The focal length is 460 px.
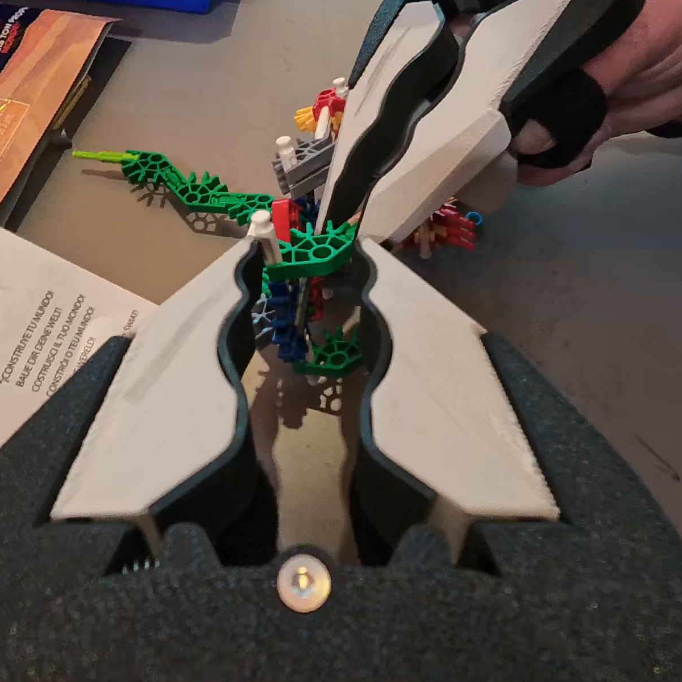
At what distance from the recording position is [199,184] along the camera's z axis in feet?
0.76

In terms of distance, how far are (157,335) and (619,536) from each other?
0.272 ft

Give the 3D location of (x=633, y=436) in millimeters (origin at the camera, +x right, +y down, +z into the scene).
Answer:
(136, 42, 232)

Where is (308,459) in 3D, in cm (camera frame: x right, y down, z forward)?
(-1.6, 5.1, 21.2)

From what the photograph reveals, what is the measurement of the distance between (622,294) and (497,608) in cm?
24.8

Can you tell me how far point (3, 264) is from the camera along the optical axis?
109 millimetres

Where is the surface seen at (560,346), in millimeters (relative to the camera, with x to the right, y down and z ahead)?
(110, 0, 243)

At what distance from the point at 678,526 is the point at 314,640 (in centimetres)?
23.1

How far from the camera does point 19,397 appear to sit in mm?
110

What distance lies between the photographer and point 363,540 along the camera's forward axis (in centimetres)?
20.4

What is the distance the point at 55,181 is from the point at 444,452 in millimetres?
267

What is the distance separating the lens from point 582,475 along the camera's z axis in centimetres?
7.2

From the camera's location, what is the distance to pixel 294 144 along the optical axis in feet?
0.88

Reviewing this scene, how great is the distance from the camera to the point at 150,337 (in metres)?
0.09

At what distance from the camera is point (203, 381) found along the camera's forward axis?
0.08 meters

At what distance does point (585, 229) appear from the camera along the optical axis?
0.27m
